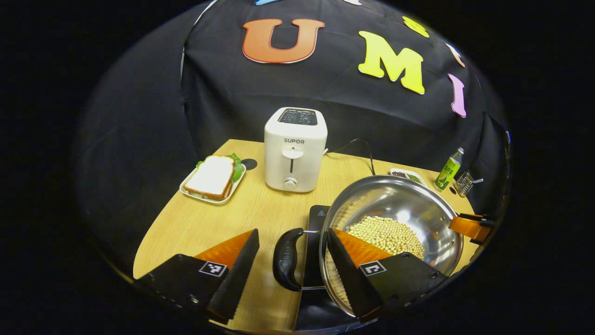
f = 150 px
depth from camera for the sandwich @ (212, 177)
(in m) No need to be exact.
Answer:
The camera sees the sandwich @ (212, 177) at a depth of 0.28 meters.
what is distance of the wooden table @ (260, 214) to the camera
(in m) No need to be exact.
Answer:
From where the picture was taken, the wooden table @ (260, 214) is about 0.27 meters away.
What's the distance to the small white tray @ (185, 187) from the camera position in m? No need to be exact.
Answer:
In camera coordinates, the small white tray @ (185, 187) has a depth of 0.26 meters.
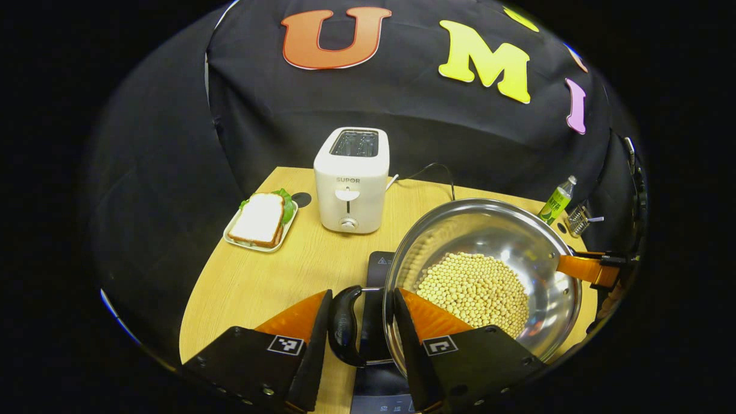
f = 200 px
depth from camera for the shiny steel pot @ (485, 274)
(in m) No need to be exact.
Answer:
The camera sees the shiny steel pot @ (485, 274) at a depth of 0.20 meters.
what is distance of the white toaster @ (352, 178) to the camera
(in m) No need to be exact.
Answer:
From where the picture was taken, the white toaster @ (352, 178) is about 0.27 meters away.
What's the distance to the point at (373, 345) from the camera position in m? No need to be exact.
Answer:
In camera coordinates, the point at (373, 345) has a depth of 0.18 meters.
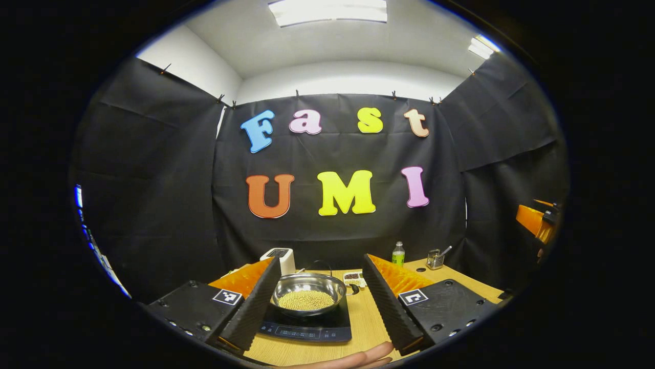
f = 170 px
depth from camera for the pot @ (308, 293)
(in m) No need to be exact.
Answer:
The camera sees the pot @ (308, 293) at a depth of 0.46 meters.
what is distance of the point at (393, 103) to the camera
(in m) No need to be exact.
Answer:
From where the picture was taken, the point at (393, 103) is about 1.08 meters away.
What's the distance to the point at (314, 185) from the camera position in m? No need to be exact.
Answer:
In camera coordinates, the point at (314, 185) has a depth of 1.00 meters.
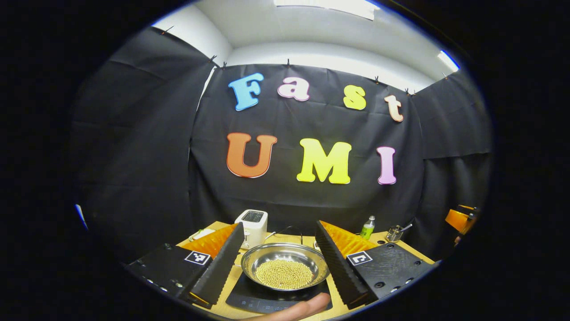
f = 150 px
depth from camera for the steel pot @ (285, 267)
(in m) No need to be exact.
Answer:
The camera sees the steel pot @ (285, 267) at a depth of 0.35 meters.
what is distance of the white toaster @ (253, 225) to the camera
(in m) No need to be exact.
Answer:
From where the picture was taken, the white toaster @ (253, 225) is about 0.51 meters away.
What's the distance to the point at (339, 70) from the camera position in m? No need to be exact.
Answer:
In camera coordinates, the point at (339, 70) has a depth of 0.98 meters.
